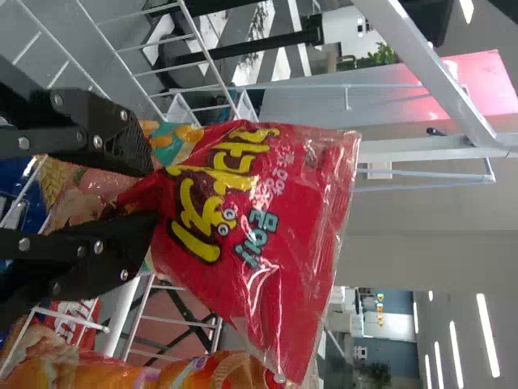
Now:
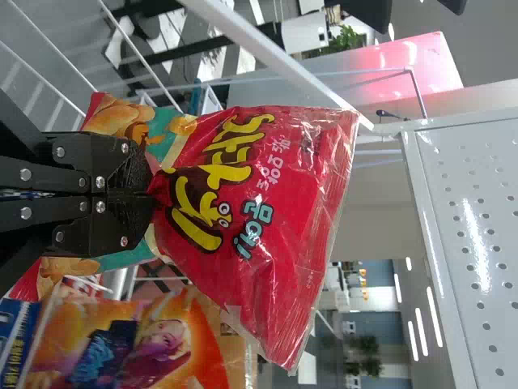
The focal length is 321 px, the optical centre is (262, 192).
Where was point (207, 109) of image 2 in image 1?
[240, 113]
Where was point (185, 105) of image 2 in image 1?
[218, 108]
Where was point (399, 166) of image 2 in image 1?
[444, 192]
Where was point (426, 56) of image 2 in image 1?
[479, 75]
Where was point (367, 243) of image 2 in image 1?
[398, 271]
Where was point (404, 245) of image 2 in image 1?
[439, 278]
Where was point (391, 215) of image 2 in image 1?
[430, 245]
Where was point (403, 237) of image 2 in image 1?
[439, 269]
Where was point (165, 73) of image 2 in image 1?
[200, 74]
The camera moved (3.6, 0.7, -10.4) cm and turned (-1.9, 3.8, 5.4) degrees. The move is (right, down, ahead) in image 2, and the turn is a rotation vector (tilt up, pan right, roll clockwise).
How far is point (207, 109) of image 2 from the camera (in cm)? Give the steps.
Match in image 1: (240, 113)
Lens distortion: small
Without the rotation = (240, 113) rotated by (1.9, -3.8, -5.4) degrees = (210, 104)
Parallax in y = 104 - 109 = -5 px, too small to triangulate
Depth by eye: about 180.8 cm
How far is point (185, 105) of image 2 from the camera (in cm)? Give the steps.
Match in image 1: (218, 108)
Lens distortion: small
Without the rotation = (218, 108) rotated by (1.9, -3.8, -5.4) degrees = (187, 101)
Parallax in y = 101 - 105 = -4 px, too small to triangulate
Depth by eye: about 245.6 cm
